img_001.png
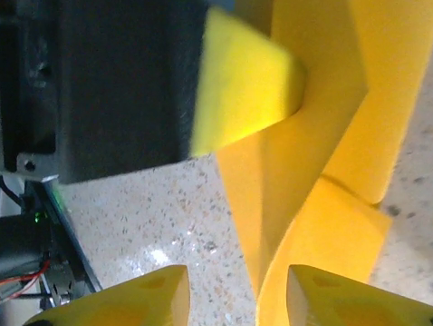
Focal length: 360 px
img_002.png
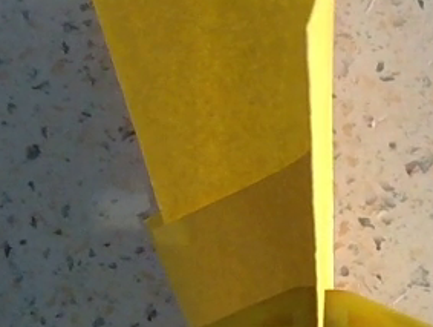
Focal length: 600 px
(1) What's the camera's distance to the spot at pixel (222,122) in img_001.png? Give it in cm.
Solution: approximately 8.5cm
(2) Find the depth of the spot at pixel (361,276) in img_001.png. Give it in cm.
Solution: approximately 11.7cm
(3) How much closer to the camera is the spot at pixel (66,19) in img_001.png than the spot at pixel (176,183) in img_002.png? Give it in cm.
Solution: 5.8cm
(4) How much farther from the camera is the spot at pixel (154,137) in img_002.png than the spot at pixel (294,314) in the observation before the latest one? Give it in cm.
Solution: 5.2cm
